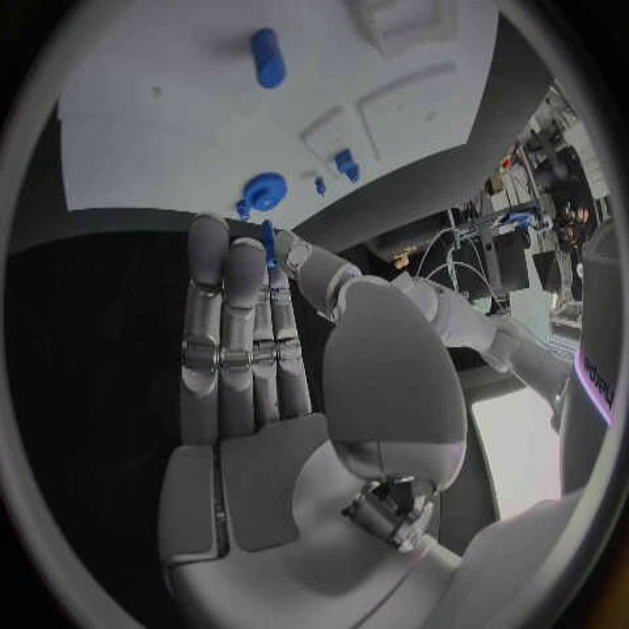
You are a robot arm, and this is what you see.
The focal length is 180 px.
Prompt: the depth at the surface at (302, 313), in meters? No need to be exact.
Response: 1.16 meters

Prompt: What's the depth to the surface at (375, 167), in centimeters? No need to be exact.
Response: 23 centimeters

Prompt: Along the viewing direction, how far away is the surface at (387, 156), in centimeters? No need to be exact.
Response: 20 centimeters

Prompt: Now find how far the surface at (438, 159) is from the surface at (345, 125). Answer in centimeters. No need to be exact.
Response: 22 centimeters

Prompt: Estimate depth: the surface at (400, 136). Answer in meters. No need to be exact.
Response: 0.17 meters

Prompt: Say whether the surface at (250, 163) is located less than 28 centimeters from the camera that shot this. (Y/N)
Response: Y

